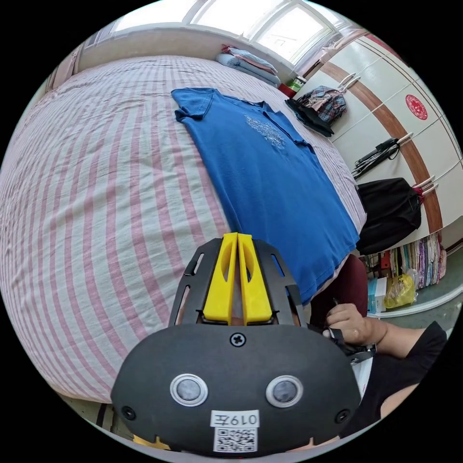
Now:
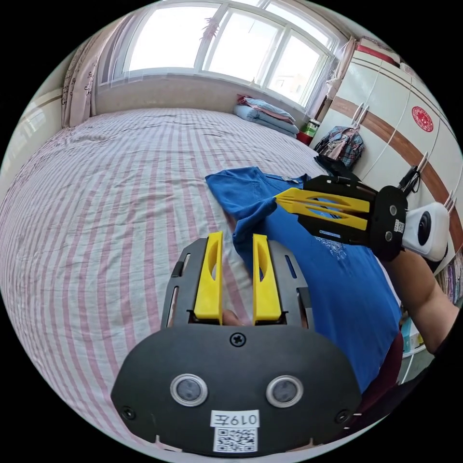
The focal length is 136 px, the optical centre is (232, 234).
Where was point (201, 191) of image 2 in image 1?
[166, 98]
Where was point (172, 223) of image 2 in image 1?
[141, 110]
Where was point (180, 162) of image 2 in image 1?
[154, 86]
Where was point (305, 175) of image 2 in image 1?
[263, 102]
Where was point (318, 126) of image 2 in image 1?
[304, 83]
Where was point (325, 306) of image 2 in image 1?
[250, 160]
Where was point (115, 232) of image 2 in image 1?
[102, 117]
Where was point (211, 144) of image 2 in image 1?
[183, 76]
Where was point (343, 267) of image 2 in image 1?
[279, 153]
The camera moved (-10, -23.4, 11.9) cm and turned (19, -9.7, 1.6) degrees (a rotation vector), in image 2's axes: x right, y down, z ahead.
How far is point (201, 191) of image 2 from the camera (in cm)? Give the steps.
Match in image 1: (166, 98)
Lens distortion: too large to triangulate
Estimated depth ≈ 35.4 cm
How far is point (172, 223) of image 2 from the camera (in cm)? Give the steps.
Match in image 1: (141, 110)
Lens distortion: too large to triangulate
Estimated depth ≈ 27.0 cm
